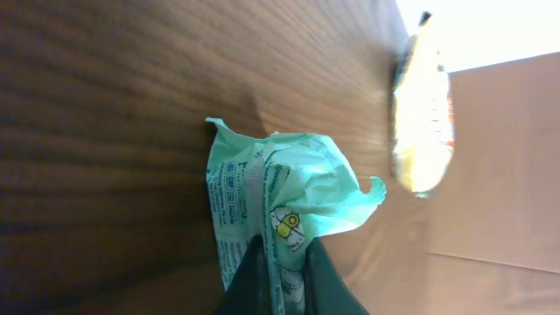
Next, the distance between the spot at column 227, row 34 and the mint-green packet seen at column 280, row 201. Reply in plain English. Answer: Looks like 7.4 cm.
Checking: how far is the mint-green packet seen at column 280, row 201 from my camera right now? Reply in plain English. Answer: It's roughly 8.1 cm from the lens.
Estimate the camera's range to the spot at column 505, row 103. Reply in plain English. Answer: Maybe 59.6 cm.
Say which is more distant from the camera: the spot at column 476, row 54 or the spot at column 220, row 246. Reply in plain English. Answer: That's the spot at column 476, row 54.
I need to know which of the spot at column 223, row 288 and the spot at column 81, row 59 is farther from the camera. Reply in plain English. Answer: My answer is the spot at column 223, row 288.
closest to cam between the spot at column 227, row 34 and the spot at column 91, row 231? Reply in plain English. Answer: The spot at column 91, row 231, I think.
